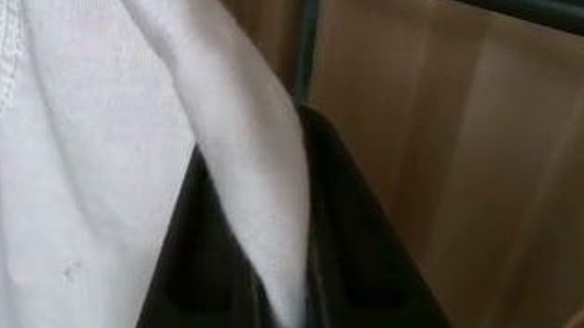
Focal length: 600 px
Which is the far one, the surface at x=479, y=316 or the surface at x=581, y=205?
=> the surface at x=479, y=316
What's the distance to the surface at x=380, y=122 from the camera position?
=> 67.5 cm
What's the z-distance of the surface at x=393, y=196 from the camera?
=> 72.8 cm
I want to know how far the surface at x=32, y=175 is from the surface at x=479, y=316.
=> 71.2 cm
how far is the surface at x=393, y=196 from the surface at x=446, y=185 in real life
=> 7.0 cm
